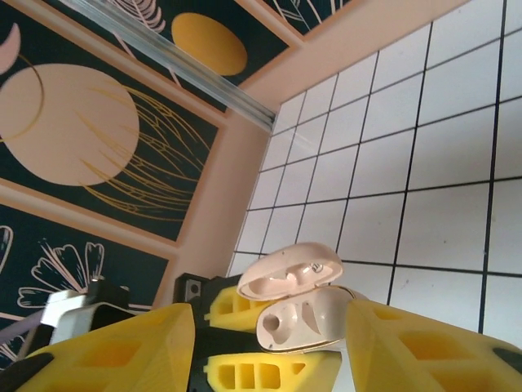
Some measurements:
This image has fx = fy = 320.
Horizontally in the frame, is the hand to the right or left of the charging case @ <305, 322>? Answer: Left.
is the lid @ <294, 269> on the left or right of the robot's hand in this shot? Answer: Right.
